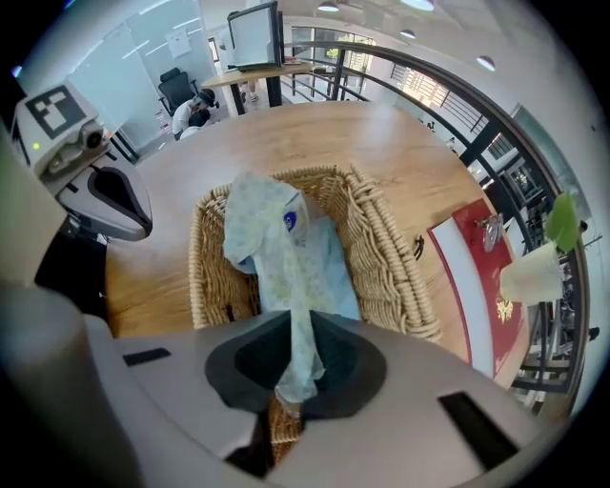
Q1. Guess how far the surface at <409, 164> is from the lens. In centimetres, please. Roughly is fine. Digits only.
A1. 24

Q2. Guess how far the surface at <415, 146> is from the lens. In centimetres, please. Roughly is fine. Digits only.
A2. 27

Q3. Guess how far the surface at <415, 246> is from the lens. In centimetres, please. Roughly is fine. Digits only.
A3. 18

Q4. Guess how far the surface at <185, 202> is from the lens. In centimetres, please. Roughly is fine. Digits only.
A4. 20

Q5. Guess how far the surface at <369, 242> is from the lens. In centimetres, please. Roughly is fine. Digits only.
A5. 10

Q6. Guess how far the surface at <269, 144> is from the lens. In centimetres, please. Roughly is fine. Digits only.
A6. 25

